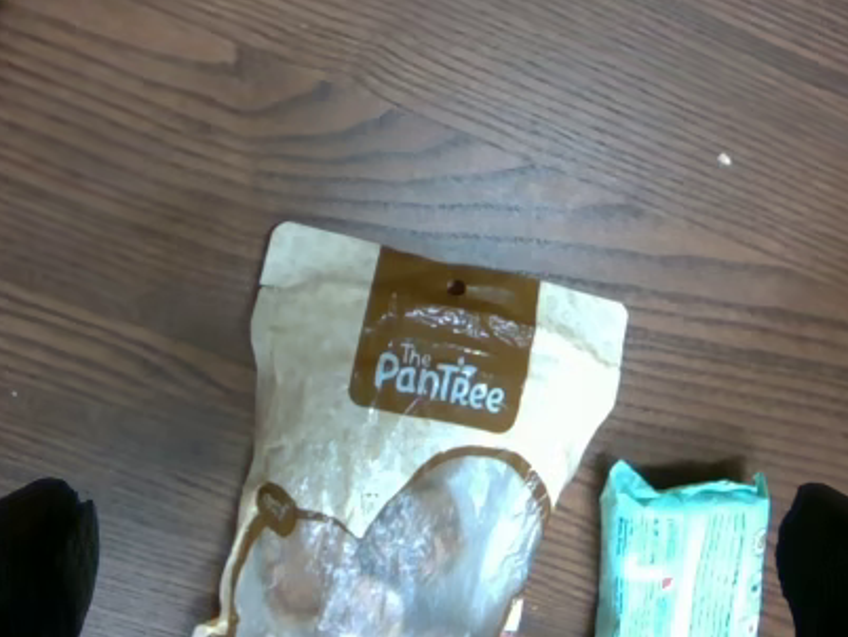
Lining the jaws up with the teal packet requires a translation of 11 centimeters to the right and 15 centimeters down.
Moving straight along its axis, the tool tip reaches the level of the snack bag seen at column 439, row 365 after 16 centimeters.
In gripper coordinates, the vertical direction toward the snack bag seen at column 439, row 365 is down.
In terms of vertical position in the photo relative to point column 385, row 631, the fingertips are further up.
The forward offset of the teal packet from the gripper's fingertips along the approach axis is 14 centimeters.
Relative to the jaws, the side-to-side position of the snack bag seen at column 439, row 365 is 1 centimeter to the right.
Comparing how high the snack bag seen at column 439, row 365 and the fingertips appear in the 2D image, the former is higher.
